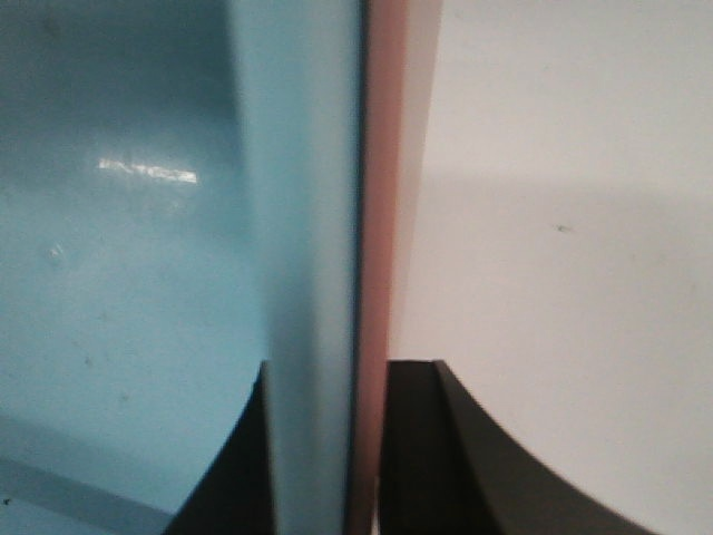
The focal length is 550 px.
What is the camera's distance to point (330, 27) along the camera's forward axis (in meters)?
0.066

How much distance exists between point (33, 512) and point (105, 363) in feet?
0.274

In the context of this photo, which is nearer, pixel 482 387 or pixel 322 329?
pixel 322 329

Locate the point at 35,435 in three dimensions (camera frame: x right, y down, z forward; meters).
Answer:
(-0.128, 0.074, 0.221)

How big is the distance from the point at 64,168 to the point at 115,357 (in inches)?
2.77

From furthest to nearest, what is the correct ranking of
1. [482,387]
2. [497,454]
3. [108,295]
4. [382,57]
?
1. [482,387]
2. [108,295]
3. [382,57]
4. [497,454]

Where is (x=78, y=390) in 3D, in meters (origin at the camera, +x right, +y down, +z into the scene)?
(-0.106, 0.054, 0.211)

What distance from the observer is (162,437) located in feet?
0.691

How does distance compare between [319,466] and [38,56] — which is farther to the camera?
[38,56]

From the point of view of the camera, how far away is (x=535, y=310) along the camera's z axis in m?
0.278

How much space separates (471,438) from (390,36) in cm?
11.5

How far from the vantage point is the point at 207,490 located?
0.076 metres

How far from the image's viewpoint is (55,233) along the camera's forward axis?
19.9 centimetres

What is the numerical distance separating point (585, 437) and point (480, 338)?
6.6 cm

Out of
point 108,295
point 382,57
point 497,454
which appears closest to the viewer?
point 497,454

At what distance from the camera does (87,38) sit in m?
0.185

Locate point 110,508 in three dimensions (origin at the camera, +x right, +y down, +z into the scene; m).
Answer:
(-0.098, 0.104, 0.222)

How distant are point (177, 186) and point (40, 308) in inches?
2.80

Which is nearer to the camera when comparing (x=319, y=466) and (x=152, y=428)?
(x=319, y=466)

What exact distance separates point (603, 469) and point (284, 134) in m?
0.250

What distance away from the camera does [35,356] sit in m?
0.212

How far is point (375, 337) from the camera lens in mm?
127

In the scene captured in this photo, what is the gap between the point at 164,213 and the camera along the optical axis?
7.71 inches
